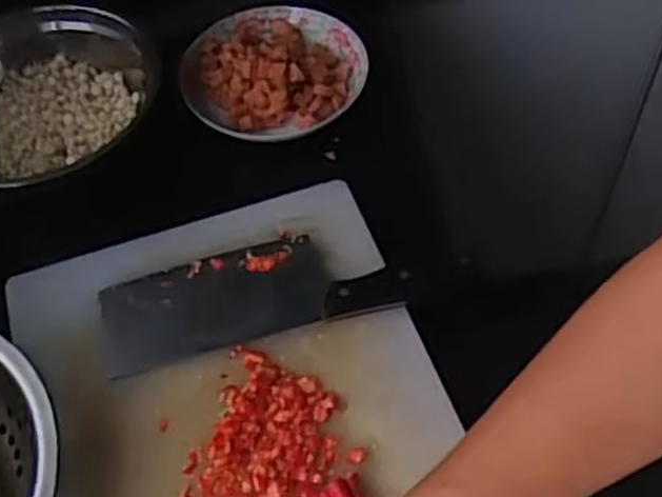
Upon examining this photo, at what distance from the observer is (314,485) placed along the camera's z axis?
1.818 feet

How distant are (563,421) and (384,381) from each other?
0.861 ft

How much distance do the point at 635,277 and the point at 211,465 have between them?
1.048 feet

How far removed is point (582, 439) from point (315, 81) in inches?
19.57

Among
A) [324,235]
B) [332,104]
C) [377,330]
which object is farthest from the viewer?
[332,104]

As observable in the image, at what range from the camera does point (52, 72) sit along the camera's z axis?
0.819 m

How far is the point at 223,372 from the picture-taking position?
24.12 inches

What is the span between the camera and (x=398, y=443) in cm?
57.1

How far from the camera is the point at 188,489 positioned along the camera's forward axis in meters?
0.559

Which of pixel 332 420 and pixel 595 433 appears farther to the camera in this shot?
pixel 332 420

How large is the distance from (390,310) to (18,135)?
1.301 ft

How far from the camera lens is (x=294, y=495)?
1.806ft

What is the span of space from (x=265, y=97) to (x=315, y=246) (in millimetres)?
166

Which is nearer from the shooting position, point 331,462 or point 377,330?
point 331,462

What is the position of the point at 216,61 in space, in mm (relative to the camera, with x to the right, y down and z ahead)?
(-110, -178, 791)

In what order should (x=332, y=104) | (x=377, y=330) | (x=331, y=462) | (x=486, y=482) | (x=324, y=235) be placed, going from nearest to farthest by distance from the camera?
(x=486, y=482) → (x=331, y=462) → (x=377, y=330) → (x=324, y=235) → (x=332, y=104)

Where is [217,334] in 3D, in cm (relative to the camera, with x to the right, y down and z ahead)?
(-8.7, 6.6, 63.5)

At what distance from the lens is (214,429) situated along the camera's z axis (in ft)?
1.915

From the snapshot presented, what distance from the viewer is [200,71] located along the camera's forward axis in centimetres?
78.2

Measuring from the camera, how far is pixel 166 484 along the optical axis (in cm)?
56.6

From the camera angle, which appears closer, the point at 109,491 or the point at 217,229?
the point at 109,491

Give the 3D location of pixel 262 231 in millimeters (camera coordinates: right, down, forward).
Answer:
(-57, -15, 697)

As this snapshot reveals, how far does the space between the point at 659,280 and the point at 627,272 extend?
15 mm
